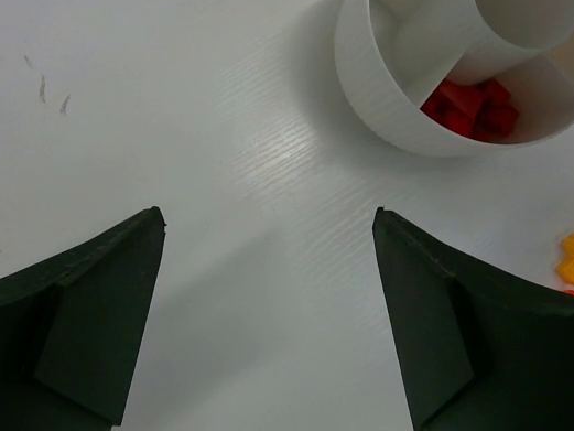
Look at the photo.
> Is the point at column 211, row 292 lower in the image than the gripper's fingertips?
yes
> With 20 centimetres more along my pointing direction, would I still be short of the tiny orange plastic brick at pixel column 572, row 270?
no
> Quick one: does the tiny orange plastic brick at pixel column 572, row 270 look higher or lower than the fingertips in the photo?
lower
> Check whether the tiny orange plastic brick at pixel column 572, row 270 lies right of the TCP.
yes
